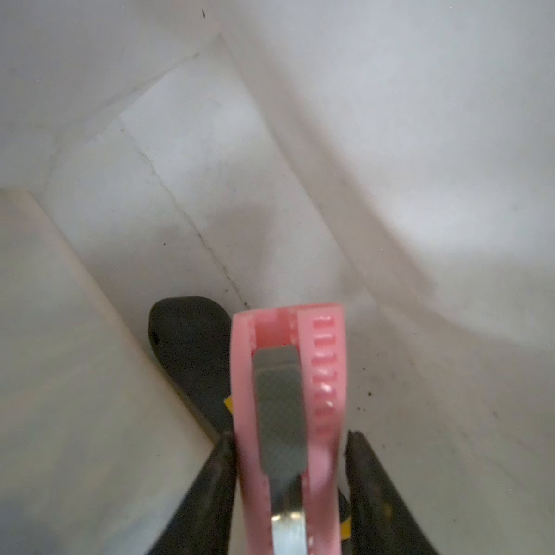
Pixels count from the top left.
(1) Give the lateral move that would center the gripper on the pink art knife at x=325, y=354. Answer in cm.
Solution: 1.1 right
